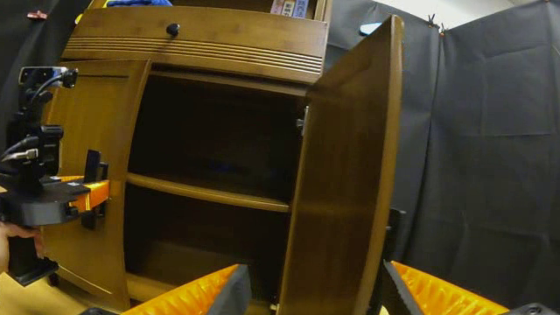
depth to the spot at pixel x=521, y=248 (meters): 0.600
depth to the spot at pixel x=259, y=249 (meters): 0.854
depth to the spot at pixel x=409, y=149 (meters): 1.139
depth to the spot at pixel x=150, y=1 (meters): 0.518
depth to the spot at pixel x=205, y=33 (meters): 0.482
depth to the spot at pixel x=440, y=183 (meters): 1.033
